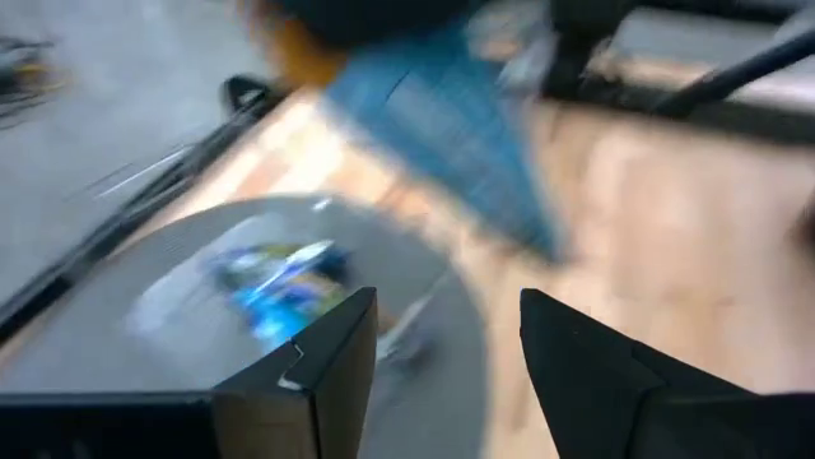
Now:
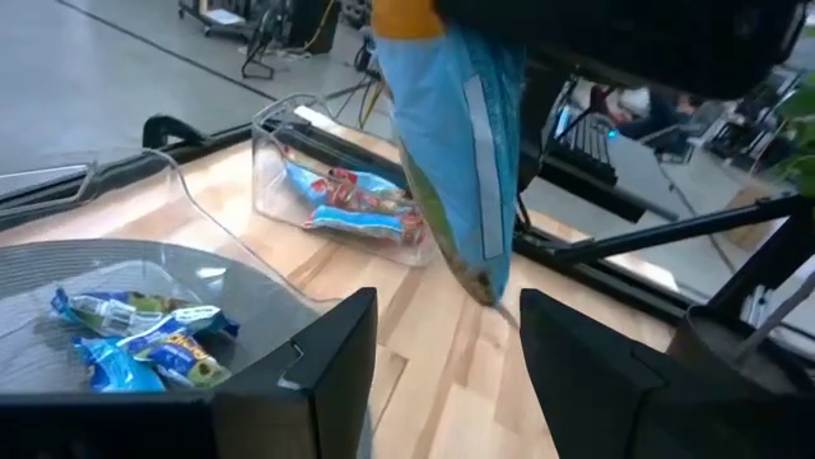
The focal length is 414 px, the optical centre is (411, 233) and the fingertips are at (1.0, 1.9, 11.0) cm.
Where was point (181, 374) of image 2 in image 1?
[309, 307]
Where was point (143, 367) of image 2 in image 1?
[280, 306]
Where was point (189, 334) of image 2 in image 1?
[312, 269]
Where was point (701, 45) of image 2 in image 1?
out of view
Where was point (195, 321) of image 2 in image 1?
[311, 259]
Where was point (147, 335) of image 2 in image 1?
[276, 279]
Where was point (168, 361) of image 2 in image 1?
[299, 297]
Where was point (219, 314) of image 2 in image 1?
[331, 247]
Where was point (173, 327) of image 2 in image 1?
[296, 267]
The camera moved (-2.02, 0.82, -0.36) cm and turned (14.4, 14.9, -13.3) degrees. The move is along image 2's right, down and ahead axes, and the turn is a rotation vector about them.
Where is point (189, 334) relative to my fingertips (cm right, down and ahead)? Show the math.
Match in image 1: (312, 269)
Lens distortion: small, but the parallax is too slight for a reliable depth
Depth by eye: about 29.2 cm
Right of the camera: about -15.8 cm
Down from the camera: about 7.2 cm
Offset = (right, down, depth) - fingertips = (-15.8, 7.2, 29.2) - (1.0, 1.9, 11.0) = (-16.8, 5.3, 18.2) cm
Would closing now pinch that exact spot? no
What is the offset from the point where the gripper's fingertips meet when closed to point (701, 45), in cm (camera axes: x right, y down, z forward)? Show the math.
Match in image 1: out of view, so can't triangulate
Depth by eye: about 9.0 cm
Right of the camera = (x - centre x) * depth / focal length = (701 - 411) * 9.0 / 414 = 6.3 cm
Down from the camera = (y - centre y) * depth / focal length = (45 - 233) * 9.0 / 414 = -4.1 cm
Offset = (right, down, depth) - fingertips = (6.3, -4.1, 9.0) - (1.0, 1.9, 11.0) = (5.3, -6.0, -2.0) cm
Would closing now pinch that exact spot? no
